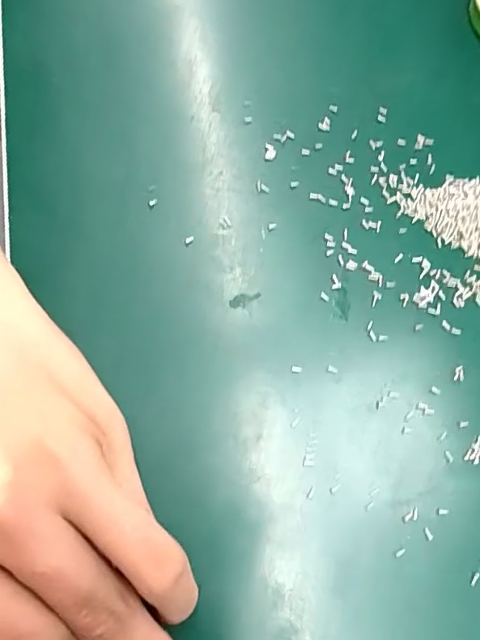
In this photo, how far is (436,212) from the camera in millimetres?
238

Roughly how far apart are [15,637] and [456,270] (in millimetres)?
216

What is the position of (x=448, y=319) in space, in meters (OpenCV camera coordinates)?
(0.094, 0.000, 0.218)

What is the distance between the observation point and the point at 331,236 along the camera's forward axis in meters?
0.231

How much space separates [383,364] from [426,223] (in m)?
0.075

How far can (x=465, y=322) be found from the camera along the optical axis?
0.218 m

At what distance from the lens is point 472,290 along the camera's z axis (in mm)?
223

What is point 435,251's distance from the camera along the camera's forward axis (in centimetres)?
23.1

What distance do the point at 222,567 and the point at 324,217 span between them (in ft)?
0.532

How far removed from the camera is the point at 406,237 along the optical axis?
0.233 m

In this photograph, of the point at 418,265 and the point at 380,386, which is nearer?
the point at 380,386

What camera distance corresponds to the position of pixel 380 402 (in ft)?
0.666

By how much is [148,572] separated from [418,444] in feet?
0.390

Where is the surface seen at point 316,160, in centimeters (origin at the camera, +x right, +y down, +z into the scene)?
(3.9, -7.8, 25.2)

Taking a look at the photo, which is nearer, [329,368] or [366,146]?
[329,368]

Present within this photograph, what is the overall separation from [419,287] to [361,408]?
6.4 cm

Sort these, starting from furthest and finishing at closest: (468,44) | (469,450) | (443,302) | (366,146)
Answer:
(468,44) → (366,146) → (443,302) → (469,450)

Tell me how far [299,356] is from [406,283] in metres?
0.061

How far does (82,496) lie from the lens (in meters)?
0.135

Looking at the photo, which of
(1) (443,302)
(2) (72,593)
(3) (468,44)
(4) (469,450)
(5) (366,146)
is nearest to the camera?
(2) (72,593)

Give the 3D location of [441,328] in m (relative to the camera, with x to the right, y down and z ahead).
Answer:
(0.090, 0.004, 0.216)

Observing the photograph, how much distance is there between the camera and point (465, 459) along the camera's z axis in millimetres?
194

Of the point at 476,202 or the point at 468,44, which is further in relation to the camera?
the point at 468,44
